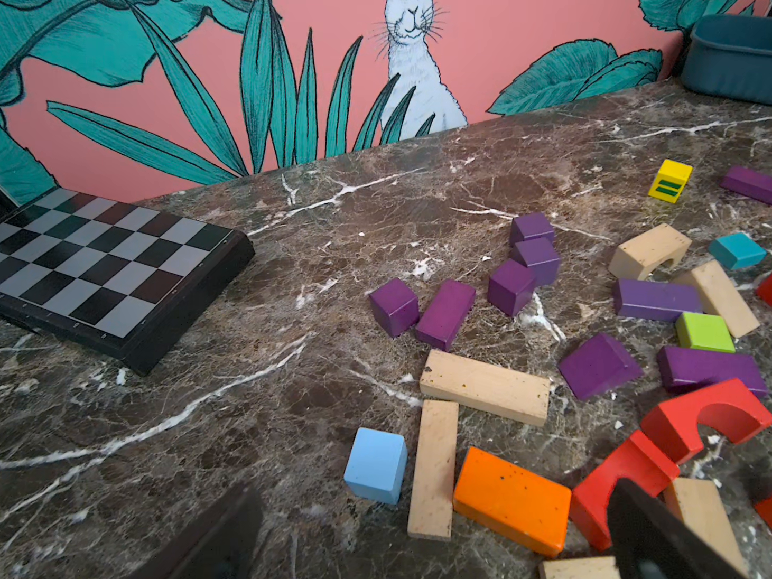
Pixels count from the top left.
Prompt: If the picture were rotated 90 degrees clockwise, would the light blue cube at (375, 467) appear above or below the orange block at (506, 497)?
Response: Above.

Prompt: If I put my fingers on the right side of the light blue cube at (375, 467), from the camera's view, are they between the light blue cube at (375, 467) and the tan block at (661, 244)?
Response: Yes.

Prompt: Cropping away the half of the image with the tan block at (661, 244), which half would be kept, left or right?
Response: Left.

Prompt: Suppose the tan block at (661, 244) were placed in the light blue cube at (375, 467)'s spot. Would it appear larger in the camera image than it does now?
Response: Yes.

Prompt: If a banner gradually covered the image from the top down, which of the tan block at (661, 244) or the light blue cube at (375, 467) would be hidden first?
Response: The tan block.

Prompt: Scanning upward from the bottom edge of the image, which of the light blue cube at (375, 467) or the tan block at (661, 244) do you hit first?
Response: The light blue cube.

